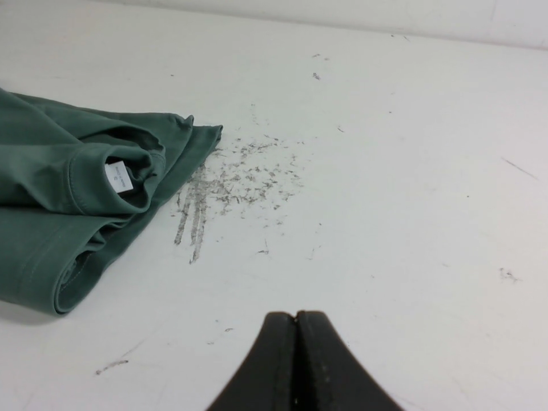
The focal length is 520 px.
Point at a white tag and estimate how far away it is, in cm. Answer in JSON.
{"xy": [118, 176], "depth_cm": 34.3}
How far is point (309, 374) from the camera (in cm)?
8.9
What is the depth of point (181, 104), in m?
0.53
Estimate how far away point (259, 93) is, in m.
0.56
